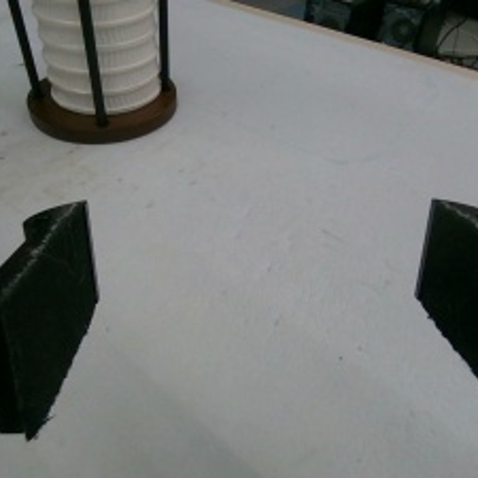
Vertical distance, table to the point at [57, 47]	0.054 m
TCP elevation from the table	0.085 m
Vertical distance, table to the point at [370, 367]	0.000 m
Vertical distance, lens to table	0.169 m
